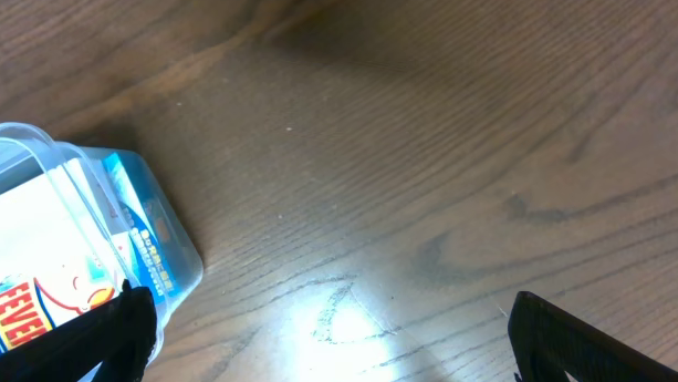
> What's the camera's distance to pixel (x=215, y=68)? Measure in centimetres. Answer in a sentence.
I'd estimate 25 centimetres.
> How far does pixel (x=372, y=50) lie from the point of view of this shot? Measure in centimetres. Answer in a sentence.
Pixel (x=372, y=50) sits about 25 centimetres away.
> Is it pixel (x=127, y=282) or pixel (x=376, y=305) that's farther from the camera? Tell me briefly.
Farther: pixel (x=376, y=305)
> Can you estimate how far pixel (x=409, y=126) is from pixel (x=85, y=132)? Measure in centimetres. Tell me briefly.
Roughly 23 centimetres in a straight line.
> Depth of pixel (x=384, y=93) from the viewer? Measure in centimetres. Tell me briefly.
Estimated at 25 centimetres.
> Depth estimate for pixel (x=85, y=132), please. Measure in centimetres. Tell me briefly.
25 centimetres.
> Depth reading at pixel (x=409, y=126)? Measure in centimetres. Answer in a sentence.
The camera is 25 centimetres from pixel (x=409, y=126).
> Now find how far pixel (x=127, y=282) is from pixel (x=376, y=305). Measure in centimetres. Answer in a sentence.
I'd say 17 centimetres.
